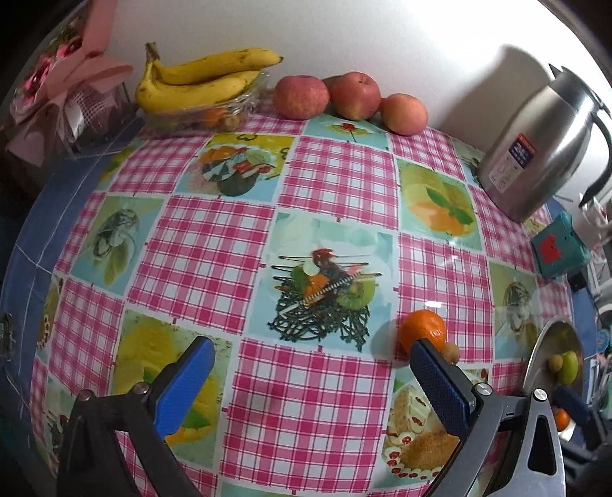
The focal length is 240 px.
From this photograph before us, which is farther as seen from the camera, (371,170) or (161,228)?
(371,170)

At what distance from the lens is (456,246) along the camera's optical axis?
0.726 feet

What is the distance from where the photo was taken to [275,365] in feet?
0.546

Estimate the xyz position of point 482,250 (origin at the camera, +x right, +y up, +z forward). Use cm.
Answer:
(20.4, 2.3, 22.3)

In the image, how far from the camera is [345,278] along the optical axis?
0.198 meters

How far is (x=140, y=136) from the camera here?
0.267m

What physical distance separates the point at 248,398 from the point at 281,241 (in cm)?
13.5

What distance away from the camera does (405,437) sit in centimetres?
14.7

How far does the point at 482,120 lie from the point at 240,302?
476mm

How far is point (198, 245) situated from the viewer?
0.653ft

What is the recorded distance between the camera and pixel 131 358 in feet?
0.498

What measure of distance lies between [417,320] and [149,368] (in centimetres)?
22.0

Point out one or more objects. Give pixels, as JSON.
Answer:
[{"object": "kettle", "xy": [536, 149]}]

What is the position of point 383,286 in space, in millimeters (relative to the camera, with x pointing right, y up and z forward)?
(64, -15, 197)

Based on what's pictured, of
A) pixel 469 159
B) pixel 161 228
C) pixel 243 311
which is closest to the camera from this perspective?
pixel 243 311

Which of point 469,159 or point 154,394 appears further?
point 469,159

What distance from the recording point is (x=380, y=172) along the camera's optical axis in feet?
0.811

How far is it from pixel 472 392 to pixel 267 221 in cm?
20.1
